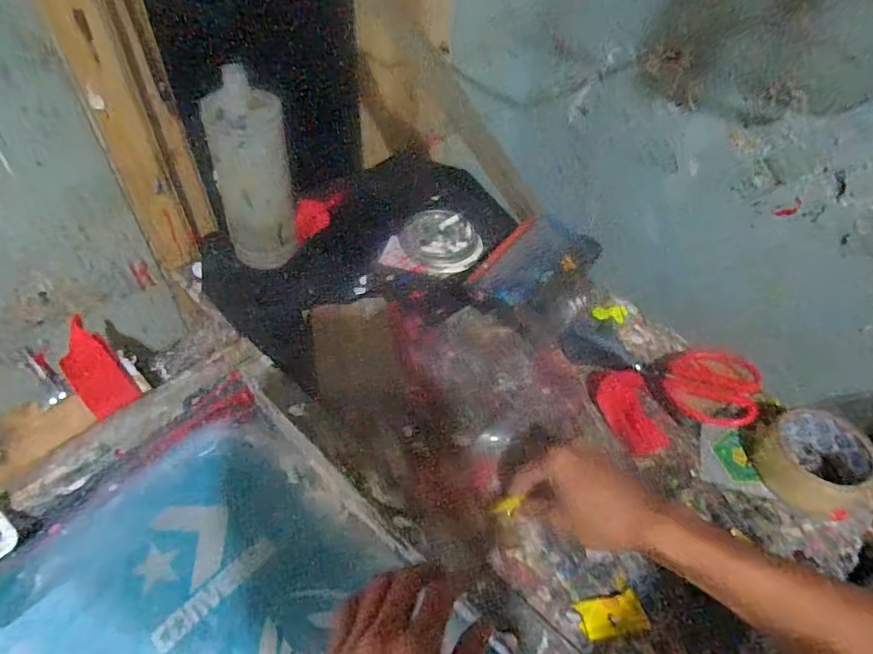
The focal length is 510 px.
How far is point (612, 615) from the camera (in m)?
0.420
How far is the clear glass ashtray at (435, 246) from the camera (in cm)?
70.1
